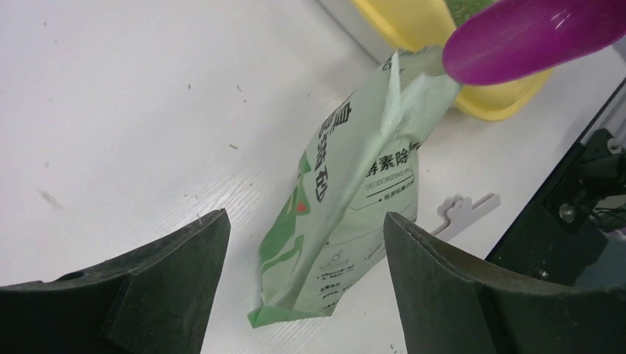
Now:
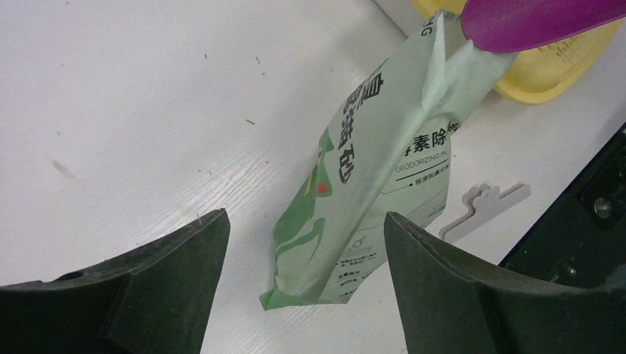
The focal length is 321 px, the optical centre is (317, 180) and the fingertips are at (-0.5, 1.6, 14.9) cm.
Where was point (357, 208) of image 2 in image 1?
[328, 224]
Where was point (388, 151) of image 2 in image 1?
[352, 172]
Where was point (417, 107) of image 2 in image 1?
[375, 133]
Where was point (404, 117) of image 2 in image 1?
[366, 142]
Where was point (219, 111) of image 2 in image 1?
[203, 138]
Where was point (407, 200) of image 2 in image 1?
[378, 214]
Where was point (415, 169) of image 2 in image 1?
[383, 186]
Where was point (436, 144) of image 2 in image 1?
[400, 162]
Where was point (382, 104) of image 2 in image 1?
[350, 130]
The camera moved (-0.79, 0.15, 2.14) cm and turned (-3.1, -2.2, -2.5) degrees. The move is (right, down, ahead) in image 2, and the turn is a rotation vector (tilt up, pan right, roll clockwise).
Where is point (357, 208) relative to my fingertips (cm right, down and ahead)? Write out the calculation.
Same point in image 1: (328, 224)
Lens distortion: small
Corrected for the turn = (328, 224) rotated by (3.1, 2.2, 2.5) degrees = (339, 207)
Disparity in x = 339 − 357 = -18 px
Pixels from centre = 339 − 317 = 22 px
Depth = (focal length × move right − pixels from centre × move ahead) ÷ disparity = (321 × (-0.79) − 22 × 2.14) ÷ (-18) = (-253.59 − 47.08) ÷ (-18) = -300.67 ÷ (-18) = 16.7 cm
Right of the camera = (x − centre x) × depth ÷ focal length = (357 − 317) × 16.7 ÷ 321 = 2.1 cm
Down from the camera = (y − centre y) × depth ÷ focal length = (208 − 180) × 16.7 ÷ 321 = 1.5 cm
From the fingertips = (right, down, depth) − fingertips = (2.1, 1.5, 16.7) − (-0.5, 1.6, 14.9) = (2.6, -0.1, 1.8) cm
Between the fingers? maybe
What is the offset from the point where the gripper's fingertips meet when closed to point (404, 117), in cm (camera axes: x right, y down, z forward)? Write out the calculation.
Same point in image 1: (366, 142)
Lens distortion: small
Corrected for the turn = (366, 142) rotated by (3.1, 2.2, 2.5) degrees = (381, 126)
Disparity in x = 381 − 404 = -23 px
Pixels from centre = 381 − 317 = 64 px
Depth = (focal length × move right − pixels from centre × move ahead) ÷ disparity = (321 × (-0.79) − 64 × 2.14) ÷ (-23) = (-253.59 − 136.96) ÷ (-23) = -390.55 ÷ (-23) = 17.0 cm
Right of the camera = (x − centre x) × depth ÷ focal length = (404 − 317) × 17.0 ÷ 321 = 4.6 cm
Down from the camera = (y − centre y) × depth ÷ focal length = (117 − 180) × 17.0 ÷ 321 = -3.3 cm
From the fingertips = (right, down, depth) − fingertips = (4.6, -3.3, 17.0) − (-0.5, 1.6, 14.9) = (5.1, -4.9, 2.1) cm
Between the fingers? no
